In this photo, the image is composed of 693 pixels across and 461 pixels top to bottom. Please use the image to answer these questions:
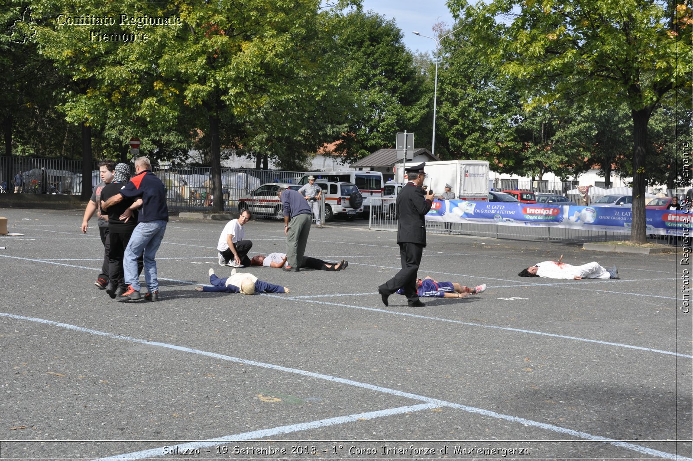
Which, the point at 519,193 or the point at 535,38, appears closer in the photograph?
the point at 535,38

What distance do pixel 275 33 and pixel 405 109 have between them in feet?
91.9

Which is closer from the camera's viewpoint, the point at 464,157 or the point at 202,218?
the point at 202,218

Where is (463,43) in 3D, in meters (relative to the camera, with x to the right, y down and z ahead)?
(9.31, -14.89, 57.34)

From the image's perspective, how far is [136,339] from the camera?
22.2 ft

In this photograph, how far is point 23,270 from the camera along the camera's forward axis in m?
11.0

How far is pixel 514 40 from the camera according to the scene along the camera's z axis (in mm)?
20484

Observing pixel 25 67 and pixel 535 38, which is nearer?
pixel 535 38

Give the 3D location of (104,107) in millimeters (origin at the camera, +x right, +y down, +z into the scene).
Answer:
(-9852, -4983, 29219)

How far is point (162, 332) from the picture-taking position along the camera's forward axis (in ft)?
23.4

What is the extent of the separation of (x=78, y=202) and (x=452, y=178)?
19.0m

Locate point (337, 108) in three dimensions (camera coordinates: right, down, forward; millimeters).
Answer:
(-429, -5905, 34750)

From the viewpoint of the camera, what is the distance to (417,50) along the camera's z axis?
7231 cm

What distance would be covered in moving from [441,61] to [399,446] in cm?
5790

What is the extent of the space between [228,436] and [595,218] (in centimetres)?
2047

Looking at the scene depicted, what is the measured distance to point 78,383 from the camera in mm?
5234

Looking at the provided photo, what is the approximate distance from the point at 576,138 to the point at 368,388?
55.2m

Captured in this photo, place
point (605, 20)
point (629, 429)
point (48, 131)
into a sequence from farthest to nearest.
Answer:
1. point (48, 131)
2. point (605, 20)
3. point (629, 429)

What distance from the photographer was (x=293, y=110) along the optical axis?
34.4 metres

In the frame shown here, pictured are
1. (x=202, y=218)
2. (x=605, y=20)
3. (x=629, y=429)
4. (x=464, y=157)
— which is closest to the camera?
(x=629, y=429)

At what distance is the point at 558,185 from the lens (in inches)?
2603

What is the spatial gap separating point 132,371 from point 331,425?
6.35 feet

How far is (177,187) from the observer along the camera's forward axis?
38125 mm
